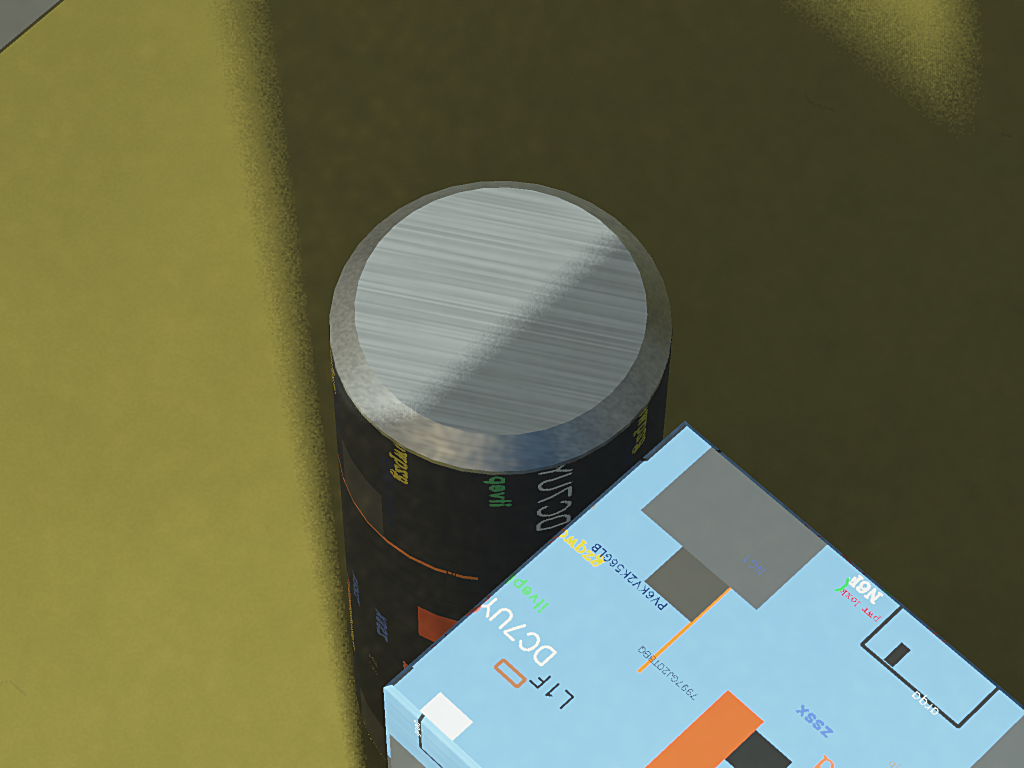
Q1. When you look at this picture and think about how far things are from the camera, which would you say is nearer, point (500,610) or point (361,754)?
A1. point (500,610)

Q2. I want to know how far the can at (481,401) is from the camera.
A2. 50.3 cm

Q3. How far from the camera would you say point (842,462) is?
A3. 65.2 cm

